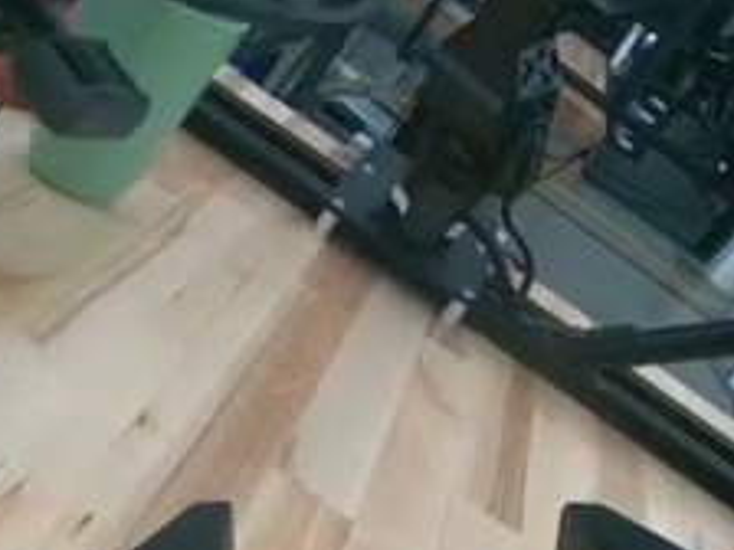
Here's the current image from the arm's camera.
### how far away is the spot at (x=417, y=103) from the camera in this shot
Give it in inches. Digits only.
28.7

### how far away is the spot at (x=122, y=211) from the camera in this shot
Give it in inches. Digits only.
23.2

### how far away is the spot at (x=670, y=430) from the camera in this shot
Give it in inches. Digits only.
30.0

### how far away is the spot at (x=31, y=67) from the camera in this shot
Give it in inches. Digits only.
14.6

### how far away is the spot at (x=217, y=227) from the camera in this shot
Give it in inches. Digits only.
25.4

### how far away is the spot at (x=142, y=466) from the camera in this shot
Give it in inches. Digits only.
16.5

